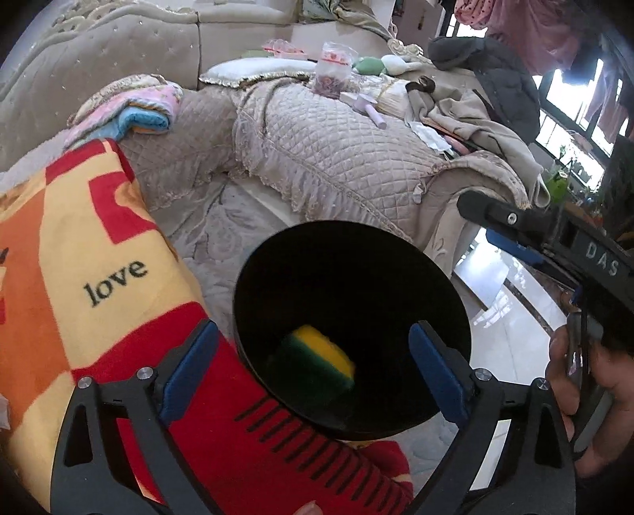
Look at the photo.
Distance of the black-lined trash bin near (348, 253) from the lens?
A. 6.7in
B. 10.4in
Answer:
B.
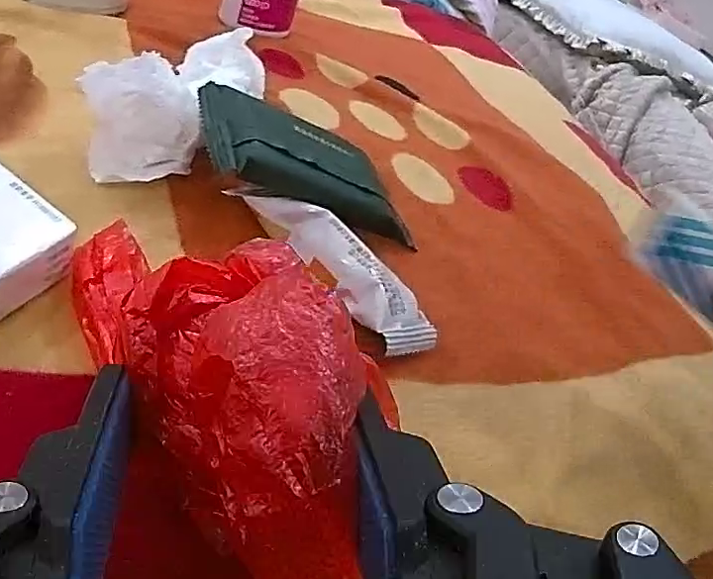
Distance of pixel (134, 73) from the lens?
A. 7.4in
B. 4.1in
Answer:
A.
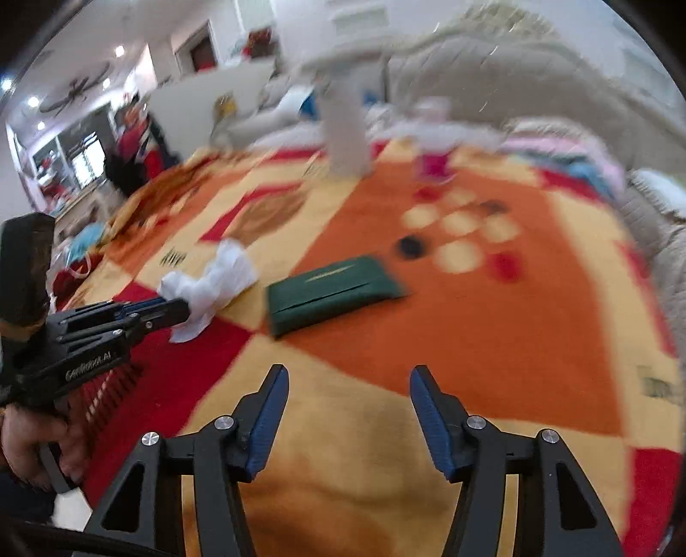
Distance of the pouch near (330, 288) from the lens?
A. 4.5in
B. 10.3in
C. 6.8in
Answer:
C.
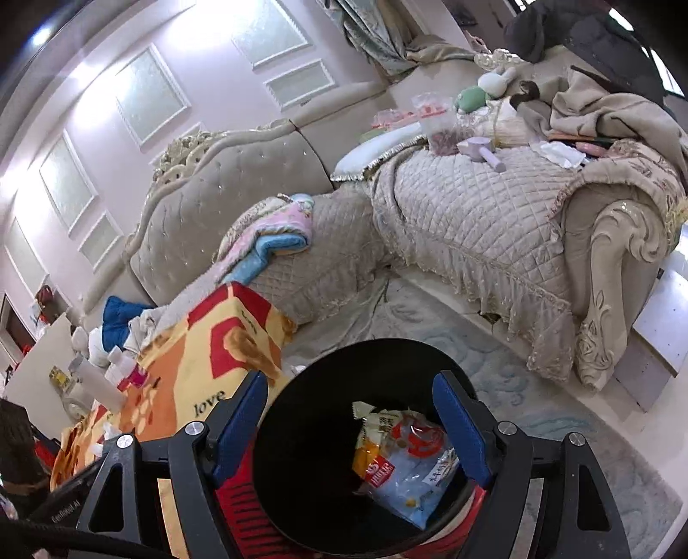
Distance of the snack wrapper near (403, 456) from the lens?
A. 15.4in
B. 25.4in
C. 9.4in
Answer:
C.
